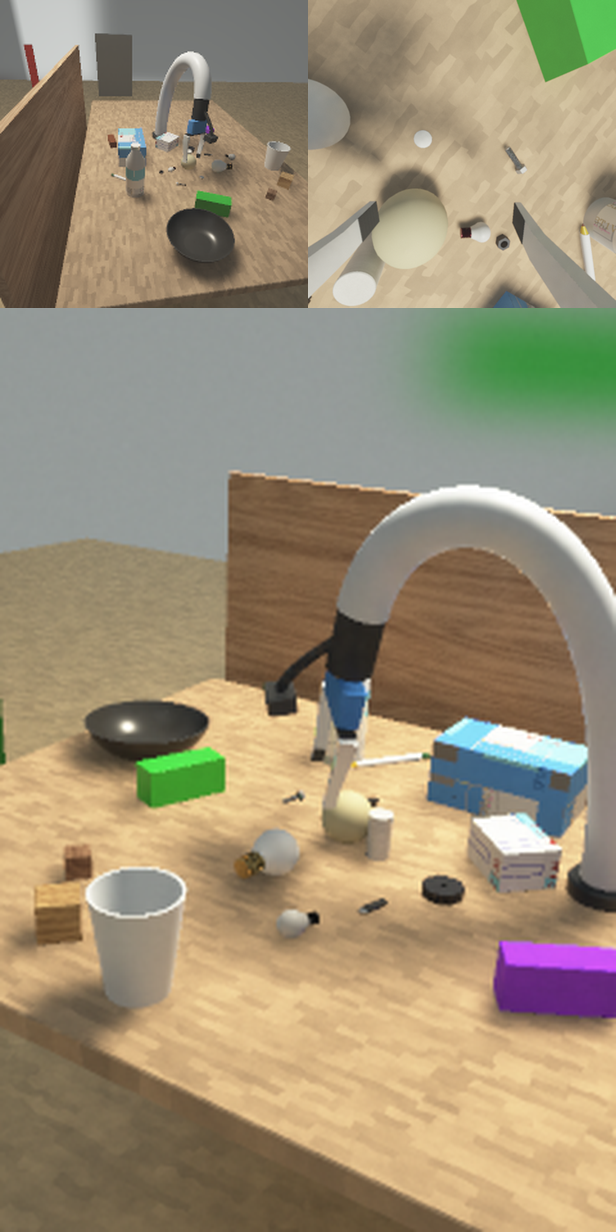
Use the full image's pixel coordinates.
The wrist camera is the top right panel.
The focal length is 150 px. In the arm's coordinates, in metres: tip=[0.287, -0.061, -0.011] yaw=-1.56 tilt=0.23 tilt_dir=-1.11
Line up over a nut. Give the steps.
Nut: at (504, 243)
Spot straight below the gripper: (440, 181)
Error right in the picture ≈ 0.083 m
Error up in the picture ≈ -0.091 m
Picture right, in the arm's axes = (cos(yaw), sin(yaw)) = (cos(-1.56), sin(-1.56)) = (0.011, -1.000)
Picture up, in the arm's axes = (-sin(yaw), cos(yaw)) = (1.000, 0.011)
Move = error right * picture right + error up * picture up = 0.083 * (0.011, -1.000) + (-0.091) * (1.000, 0.011) = (-0.090, -0.084) m
New position = tip + move = (0.287, -0.061) + (-0.090, -0.084) = (0.197, -0.145) m
Distance to move = sqrt((-0.090)^2 + (-0.084)^2) = 0.123 m
Lined up already (within 0.02 m)? 0.123 >= 0.02, so no
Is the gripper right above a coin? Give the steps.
Coin: at (422, 138)
Spot straight below the gripper: (440, 181)
Error right in the picture ≈ -0.017 m
Error up in the picture ≈ 0.049 m
Picture right, in the arm's axes = (cos(yaw), sin(yaw)) = (cos(-1.56), sin(-1.56)) = (0.011, -1.000)
Picture up, in the arm's axes = (-sin(yaw), cos(yaw)) = (1.000, 0.011)
Move = error right * picture right + error up * picture up = -0.017 * (0.011, -1.000) + 0.049 * (1.000, 0.011) = (0.049, 0.018) m
New position = tip + move = (0.287, -0.061) + (0.049, 0.018) = (0.336, -0.043) m
Distance to move = sqrt(0.049^2 + 0.018^2) = 0.052 m
Lined up (within 0.02 m)? 0.052 >= 0.02, so no
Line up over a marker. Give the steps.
Marker: at (587, 251)
Spot straight below the gripper: (440, 181)
Error right in the picture ≈ 0.211 m
Error up in the picture ≈ -0.118 m
Picture right, in the arm's axes = (cos(yaw), sin(yaw)) = (cos(-1.56), sin(-1.56)) = (0.011, -1.000)
Picture up, in the arm's axes = (-sin(yaw), cos(yaw)) = (1.000, 0.011)
Move = error right * picture right + error up * picture up = 0.211 * (0.011, -1.000) + (-0.118) * (1.000, 0.011) = (-0.116, -0.212) m
New position = tip + move = (0.287, -0.061) + (-0.116, -0.212) = (0.171, -0.273) m
Distance to move = sqrt((-0.116)^2 + (-0.212)^2) = 0.242 m
Lined up already (within 0.02 m)? 0.242 >= 0.02, so no
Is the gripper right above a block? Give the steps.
Block: at (568, 32)
Spot straight below the gripper: (440, 181)
Error right in the picture ≈ 0.114 m
Error up in the picture ≈ 0.143 m
Picture right, in the arm's axes = (cos(yaw), sin(yaw)) = (cos(-1.56), sin(-1.56)) = (0.011, -1.000)
Picture up, in the arm's axes = (-sin(yaw), cos(yaw)) = (1.000, 0.011)
Move = error right * picture right + error up * picture up = 0.114 * (0.011, -1.000) + 0.143 * (1.000, 0.011) = (0.144, -0.112) m
New position = tip + move = (0.287, -0.061) + (0.144, -0.112) = (0.431, -0.173) m
Distance to move = sqrt(0.144^2 + (-0.112)^2) = 0.182 m
Lined up (within 0.02 m)? 0.182 >= 0.02, so no
